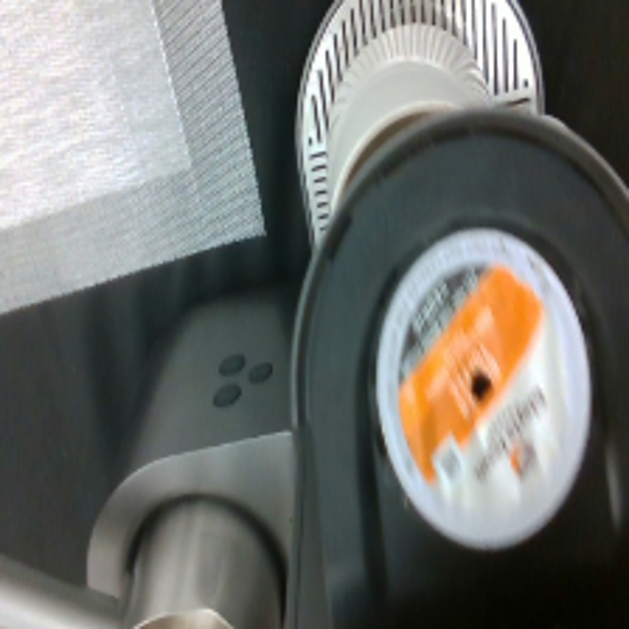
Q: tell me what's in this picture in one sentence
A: it's a slightly blurry close-up from above of a dark rounded appliance with a labelled round pod in it, next to a pale slotted tray, some grey metal parts and a woven mat.
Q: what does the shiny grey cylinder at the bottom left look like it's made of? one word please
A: metal
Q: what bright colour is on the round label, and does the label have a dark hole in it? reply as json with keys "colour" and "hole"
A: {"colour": "orange", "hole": true}
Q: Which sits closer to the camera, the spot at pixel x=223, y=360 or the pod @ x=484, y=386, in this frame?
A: Closer: the pod @ x=484, y=386
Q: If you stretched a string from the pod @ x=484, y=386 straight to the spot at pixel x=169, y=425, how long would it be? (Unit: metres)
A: About 0.263 m, straight-line.
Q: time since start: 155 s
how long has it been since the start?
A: it's been 155 seconds since the start.
